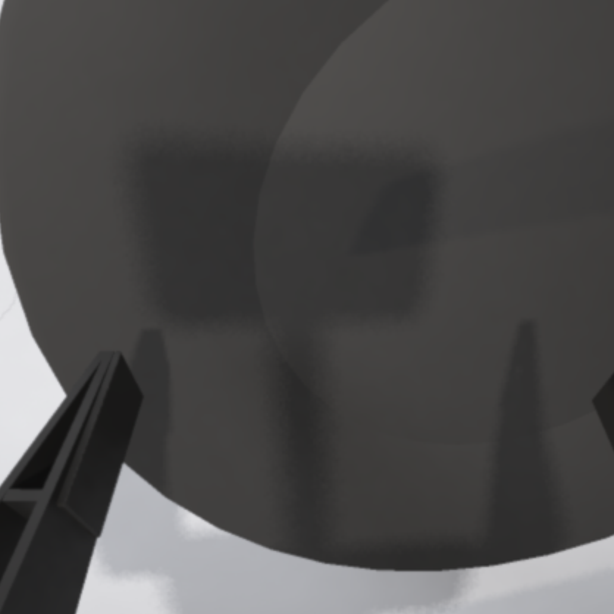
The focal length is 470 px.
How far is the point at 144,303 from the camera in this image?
4.88 inches

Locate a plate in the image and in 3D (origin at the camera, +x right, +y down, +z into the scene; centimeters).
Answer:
(375, 187), at (1.8, -3.1, 12.0)

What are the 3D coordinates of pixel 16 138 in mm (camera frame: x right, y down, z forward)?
(-59, -34, 96)

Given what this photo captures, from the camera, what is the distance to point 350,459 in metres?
0.167

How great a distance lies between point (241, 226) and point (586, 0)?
95 millimetres

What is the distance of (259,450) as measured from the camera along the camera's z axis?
0.156m

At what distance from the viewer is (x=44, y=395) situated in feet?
0.500

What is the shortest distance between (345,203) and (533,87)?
0.053 m

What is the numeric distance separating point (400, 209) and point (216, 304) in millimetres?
56

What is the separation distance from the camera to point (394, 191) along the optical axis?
12.1 centimetres

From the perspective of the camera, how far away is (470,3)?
9.9cm

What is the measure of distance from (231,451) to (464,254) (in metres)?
0.095

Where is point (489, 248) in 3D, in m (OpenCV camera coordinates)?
(0.052, -0.017, 0.132)

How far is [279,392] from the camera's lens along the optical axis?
0.495ft

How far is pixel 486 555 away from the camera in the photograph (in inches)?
7.46
